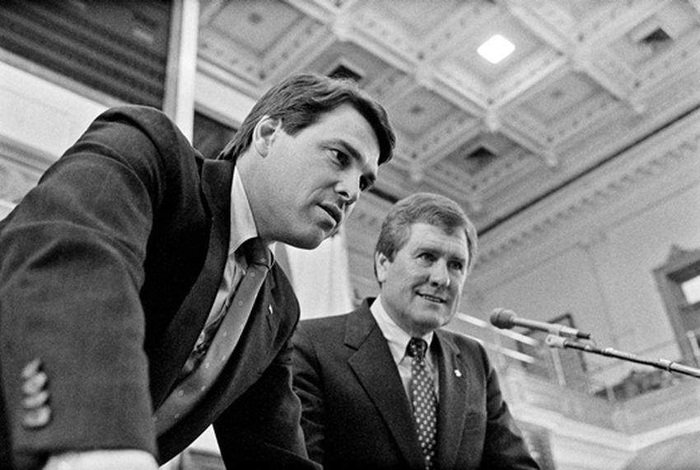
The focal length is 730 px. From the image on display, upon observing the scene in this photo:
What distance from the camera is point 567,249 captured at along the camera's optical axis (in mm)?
10805

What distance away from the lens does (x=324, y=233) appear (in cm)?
114

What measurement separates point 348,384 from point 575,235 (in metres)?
9.57

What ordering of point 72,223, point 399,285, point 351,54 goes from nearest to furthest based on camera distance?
point 72,223 → point 399,285 → point 351,54

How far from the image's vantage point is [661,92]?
30.5ft

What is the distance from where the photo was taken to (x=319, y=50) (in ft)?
27.2

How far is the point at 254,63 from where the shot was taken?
8609 mm

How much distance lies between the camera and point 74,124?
3309 millimetres

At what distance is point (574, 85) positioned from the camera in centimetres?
920

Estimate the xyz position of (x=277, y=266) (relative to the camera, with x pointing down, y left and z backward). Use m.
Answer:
(0.06, 0.13, -1.32)

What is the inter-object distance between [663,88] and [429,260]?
27.7 feet

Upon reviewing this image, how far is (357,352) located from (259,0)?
6770 millimetres

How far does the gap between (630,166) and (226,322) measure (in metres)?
9.73

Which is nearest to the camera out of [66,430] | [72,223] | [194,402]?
[66,430]

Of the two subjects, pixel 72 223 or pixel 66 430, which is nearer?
pixel 66 430

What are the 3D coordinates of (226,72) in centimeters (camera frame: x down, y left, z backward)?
(-189, 144, -852)

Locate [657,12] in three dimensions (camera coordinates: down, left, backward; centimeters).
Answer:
(-252, -349, -827)

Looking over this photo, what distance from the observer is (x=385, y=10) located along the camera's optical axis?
8023mm

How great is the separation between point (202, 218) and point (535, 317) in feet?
33.8

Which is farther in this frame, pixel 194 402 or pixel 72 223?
pixel 194 402

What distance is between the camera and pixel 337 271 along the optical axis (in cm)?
500

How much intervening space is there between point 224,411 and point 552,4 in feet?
25.4

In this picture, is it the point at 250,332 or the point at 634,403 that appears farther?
the point at 634,403
